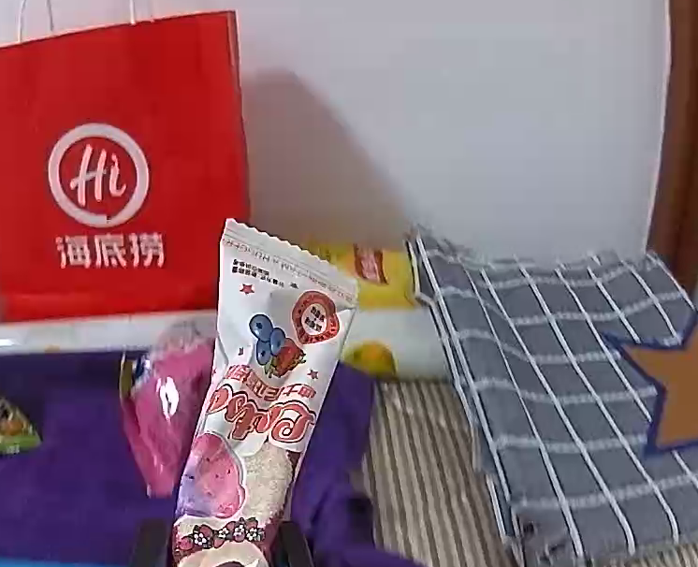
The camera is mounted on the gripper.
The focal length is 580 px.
Prompt: How far into the scene is the checked cushion at 602,400, counting from the camera?
Response: About 38.9 cm from the camera.

Prompt: From where this photo was taken, how far away is the towel at 69,474?
Response: Depth: 32.0 cm.

Prompt: The point at 422,470 — depth?
Response: Approximately 36.2 cm.

Prompt: Check whether the point at 669,515 lies at a greater depth than the point at 696,448. Return a boolean.
Response: False

Prompt: I'd like the distance from the camera to the point at 268,50.
Response: Close to 50.7 cm.

